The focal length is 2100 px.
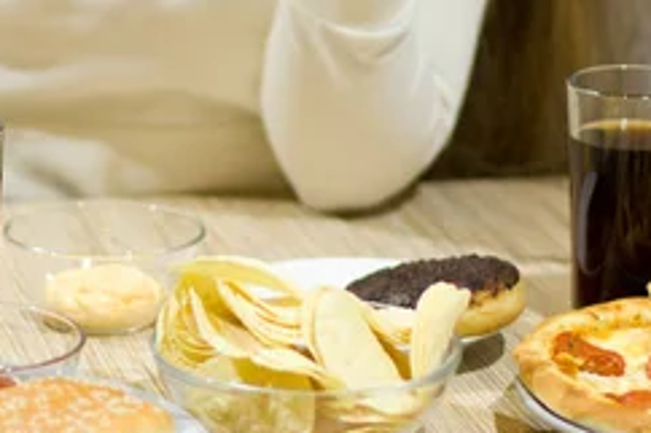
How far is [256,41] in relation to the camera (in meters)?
1.93

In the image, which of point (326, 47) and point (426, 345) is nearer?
point (426, 345)

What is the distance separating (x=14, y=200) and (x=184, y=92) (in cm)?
19

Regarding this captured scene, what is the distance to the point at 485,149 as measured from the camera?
7.29 ft

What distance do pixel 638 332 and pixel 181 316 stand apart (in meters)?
0.30

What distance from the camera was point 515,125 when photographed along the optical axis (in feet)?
7.16

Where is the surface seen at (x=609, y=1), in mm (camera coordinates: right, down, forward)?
(286, -218, 2144)

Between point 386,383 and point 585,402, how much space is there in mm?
116

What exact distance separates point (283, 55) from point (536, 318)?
1.34 ft

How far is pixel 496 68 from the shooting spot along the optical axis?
2197 mm

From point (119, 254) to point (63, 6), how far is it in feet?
1.46

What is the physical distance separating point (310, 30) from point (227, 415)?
0.61m

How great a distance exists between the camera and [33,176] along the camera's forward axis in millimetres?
2004

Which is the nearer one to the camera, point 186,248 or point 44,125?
point 186,248

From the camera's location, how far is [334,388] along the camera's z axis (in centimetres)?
120

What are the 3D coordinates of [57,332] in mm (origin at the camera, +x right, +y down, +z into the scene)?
(-159, 69, 1246)

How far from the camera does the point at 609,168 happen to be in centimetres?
141

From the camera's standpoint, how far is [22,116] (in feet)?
6.56

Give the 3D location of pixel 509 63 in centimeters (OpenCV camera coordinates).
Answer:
(19, -16, 219)

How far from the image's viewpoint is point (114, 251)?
1551 mm

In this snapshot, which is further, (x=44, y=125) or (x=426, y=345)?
(x=44, y=125)

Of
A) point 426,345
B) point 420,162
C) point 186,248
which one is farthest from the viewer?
point 420,162

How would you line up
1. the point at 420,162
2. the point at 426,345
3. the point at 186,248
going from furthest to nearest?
the point at 420,162 → the point at 186,248 → the point at 426,345
